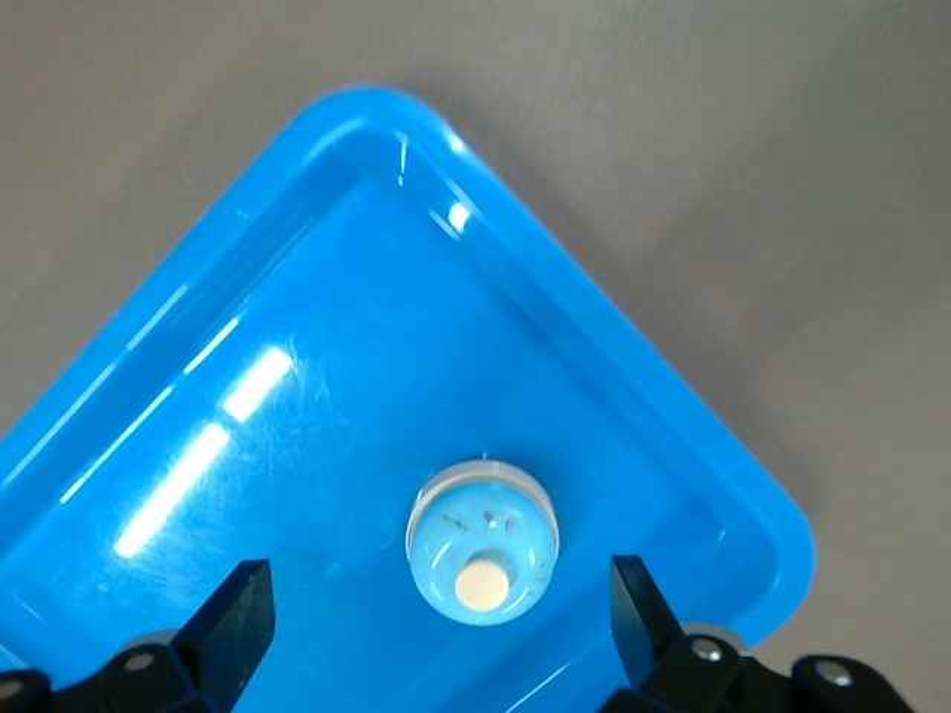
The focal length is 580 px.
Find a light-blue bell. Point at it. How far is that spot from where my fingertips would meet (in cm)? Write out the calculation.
Where the fingertips would meet: at (440, 568), depth ≈ 16.4 cm
Light-blue bell: at (483, 542), depth ≈ 21.5 cm
Ahead = object depth - fingertip depth = 21.5 - 16.4 = 5.1 cm
Right of the fingertips ≈ 1.3 cm
Down from the fingertips ≈ 0.9 cm
Total distance = √(ahead² + right² + down²) = √(5.1² + 1.3² + 0.9²) = 5.3 cm
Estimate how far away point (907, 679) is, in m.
0.27
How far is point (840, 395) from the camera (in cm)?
24.2
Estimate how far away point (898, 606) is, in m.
0.26
